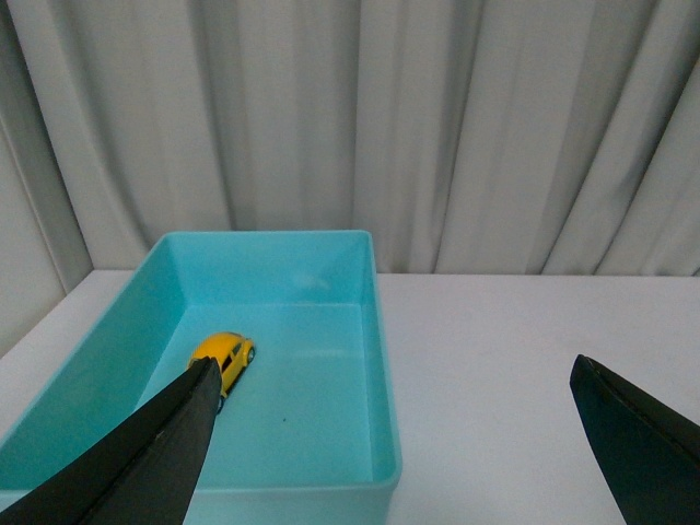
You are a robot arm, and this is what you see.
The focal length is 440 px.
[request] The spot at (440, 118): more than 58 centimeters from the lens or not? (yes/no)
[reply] no
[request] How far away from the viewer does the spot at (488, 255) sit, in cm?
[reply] I'd estimate 53.9 centimeters.
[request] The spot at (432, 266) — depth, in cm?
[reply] Roughly 55.7 centimeters.
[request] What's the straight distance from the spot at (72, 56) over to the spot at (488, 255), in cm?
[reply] That's roughly 49.7 centimeters.
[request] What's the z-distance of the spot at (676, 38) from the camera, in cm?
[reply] Maybe 41.8 centimeters.
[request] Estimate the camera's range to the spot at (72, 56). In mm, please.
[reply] It's roughly 425 millimeters from the lens.
